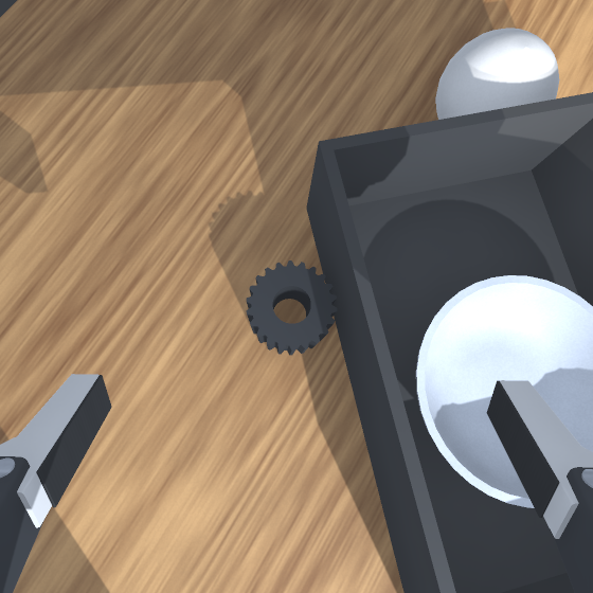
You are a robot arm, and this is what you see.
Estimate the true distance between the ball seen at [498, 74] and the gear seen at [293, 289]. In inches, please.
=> about 4.5 in
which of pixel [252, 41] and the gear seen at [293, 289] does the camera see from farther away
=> pixel [252, 41]
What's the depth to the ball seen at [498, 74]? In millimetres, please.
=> about 161 mm
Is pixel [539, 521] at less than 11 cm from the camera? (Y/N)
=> N
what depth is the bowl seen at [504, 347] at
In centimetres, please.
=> about 17.7 cm
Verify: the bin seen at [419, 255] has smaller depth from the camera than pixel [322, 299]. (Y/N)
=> N
